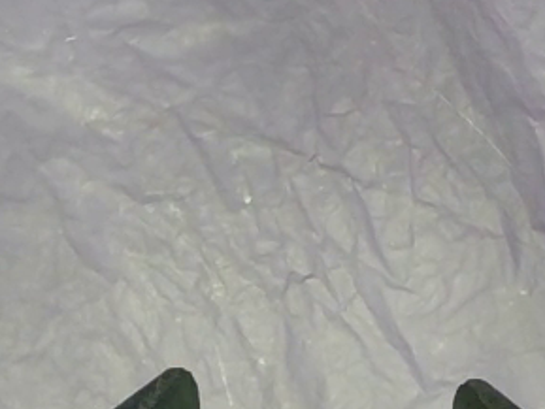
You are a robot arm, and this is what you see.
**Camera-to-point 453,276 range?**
roughly 438 mm

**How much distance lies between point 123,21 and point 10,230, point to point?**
roughly 114 mm

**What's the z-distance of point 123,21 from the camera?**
roughly 404 mm

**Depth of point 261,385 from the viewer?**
roughly 401 mm

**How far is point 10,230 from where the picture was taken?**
roughly 368 mm

